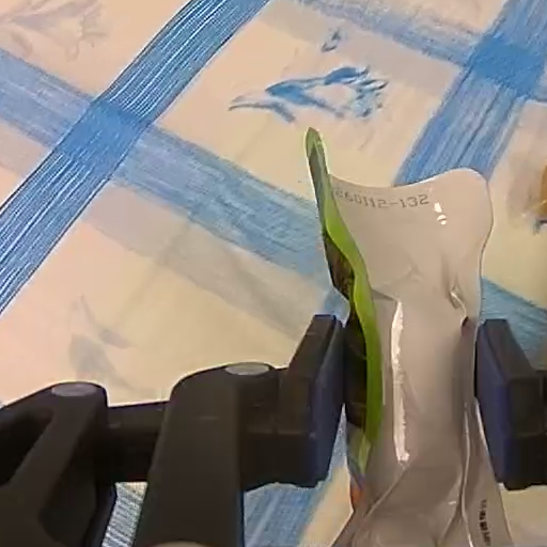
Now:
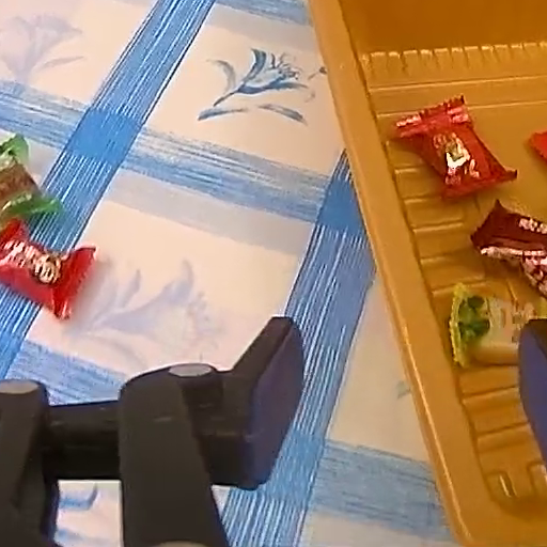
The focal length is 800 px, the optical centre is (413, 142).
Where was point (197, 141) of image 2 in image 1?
out of view
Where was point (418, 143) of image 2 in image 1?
out of view
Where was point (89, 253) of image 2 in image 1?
out of view
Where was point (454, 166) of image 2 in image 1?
out of view
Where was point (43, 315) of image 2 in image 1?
out of view
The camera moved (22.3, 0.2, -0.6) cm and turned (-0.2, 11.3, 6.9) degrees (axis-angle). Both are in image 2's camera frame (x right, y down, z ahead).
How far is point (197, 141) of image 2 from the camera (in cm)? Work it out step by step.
Match in image 1: out of view, so can't triangulate
Depth by eye: about 33.9 cm
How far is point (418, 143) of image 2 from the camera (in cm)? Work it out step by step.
Match in image 1: out of view, so can't triangulate
Depth by eye: about 34.4 cm
